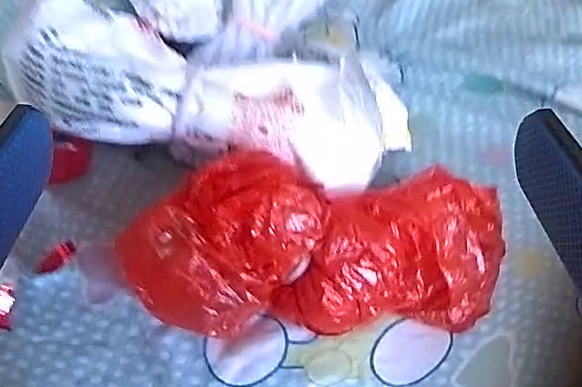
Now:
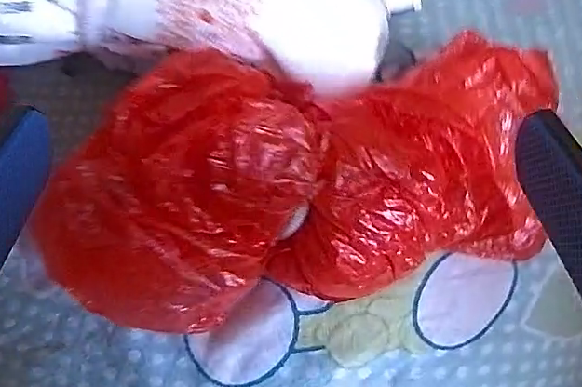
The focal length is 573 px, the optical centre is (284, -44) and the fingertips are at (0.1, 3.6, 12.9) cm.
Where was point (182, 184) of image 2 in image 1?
[232, 229]
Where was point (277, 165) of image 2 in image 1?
[296, 225]
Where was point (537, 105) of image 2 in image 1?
[479, 223]
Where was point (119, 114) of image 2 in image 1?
[197, 180]
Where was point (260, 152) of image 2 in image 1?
[286, 215]
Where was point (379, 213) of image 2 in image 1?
[356, 269]
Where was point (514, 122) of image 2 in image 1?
[458, 226]
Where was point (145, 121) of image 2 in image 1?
[214, 186]
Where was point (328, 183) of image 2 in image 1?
[325, 243]
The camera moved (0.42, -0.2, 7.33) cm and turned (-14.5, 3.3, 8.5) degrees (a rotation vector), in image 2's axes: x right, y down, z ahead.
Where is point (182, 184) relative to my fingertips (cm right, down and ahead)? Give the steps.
In image 1: (232, 229)
Lens distortion: too large to triangulate
Depth by eye ≈ 10.9 cm
Right of the camera ≈ -2.1 cm
Down from the camera ≈ 4.7 cm
Offset = (right, down, depth) − fingertips = (-2.1, 4.7, 10.9) − (0.1, 3.6, 12.9) = (-2.2, 1.1, -2.0) cm
Would closing now pinch that exact spot? maybe
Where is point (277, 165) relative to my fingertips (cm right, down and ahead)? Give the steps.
In image 1: (296, 225)
Lens distortion: too large to triangulate
Depth by eye ≈ 11.2 cm
Right of the camera ≈ -0.1 cm
Down from the camera ≈ 4.3 cm
Offset = (right, down, depth) − fingertips = (-0.1, 4.3, 11.2) − (0.1, 3.6, 12.9) = (-0.2, 0.7, -1.7) cm
Would closing now pinch that exact spot? yes
